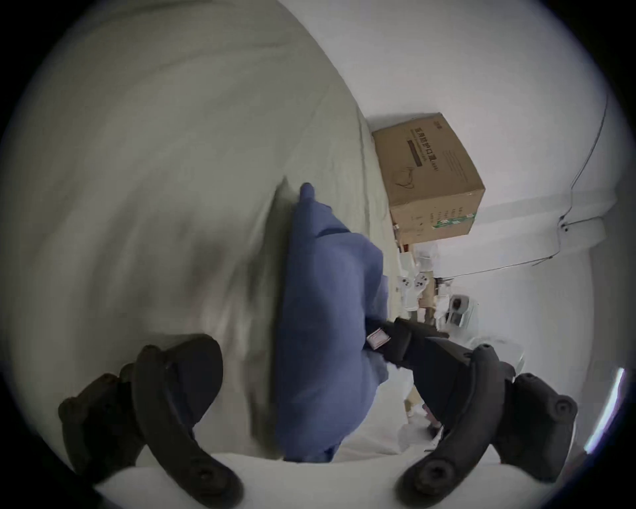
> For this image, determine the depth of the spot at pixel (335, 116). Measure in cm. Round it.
About 34 centimeters.
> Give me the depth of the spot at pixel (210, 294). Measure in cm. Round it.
Estimated at 9 centimeters.
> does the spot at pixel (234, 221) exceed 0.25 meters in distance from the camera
Nope.
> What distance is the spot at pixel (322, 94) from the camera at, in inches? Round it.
Estimated at 12 inches.
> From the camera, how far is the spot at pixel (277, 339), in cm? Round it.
I'd estimate 12 centimeters.
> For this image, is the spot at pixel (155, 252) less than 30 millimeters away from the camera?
Nope.
